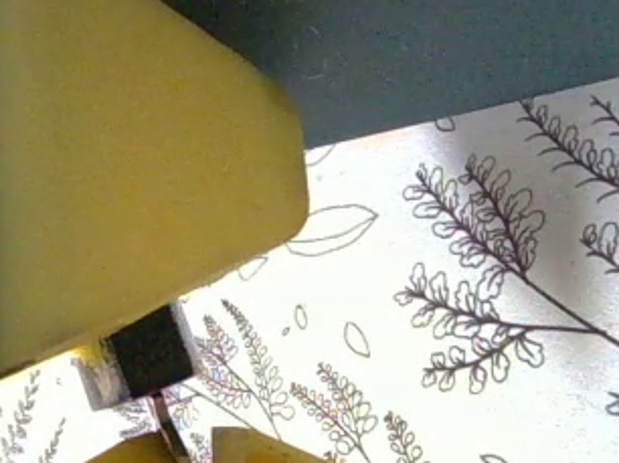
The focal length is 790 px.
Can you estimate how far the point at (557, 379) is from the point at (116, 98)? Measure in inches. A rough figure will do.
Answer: Roughly 3 inches.
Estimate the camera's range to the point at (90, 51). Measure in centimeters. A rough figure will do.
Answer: Roughly 6 centimeters.
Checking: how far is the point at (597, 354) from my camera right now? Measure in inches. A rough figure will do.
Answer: Roughly 4 inches.
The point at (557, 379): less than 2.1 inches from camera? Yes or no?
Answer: No.
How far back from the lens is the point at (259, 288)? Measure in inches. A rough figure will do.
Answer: Roughly 6 inches.
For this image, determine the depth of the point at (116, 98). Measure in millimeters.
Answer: Roughly 62 millimeters.
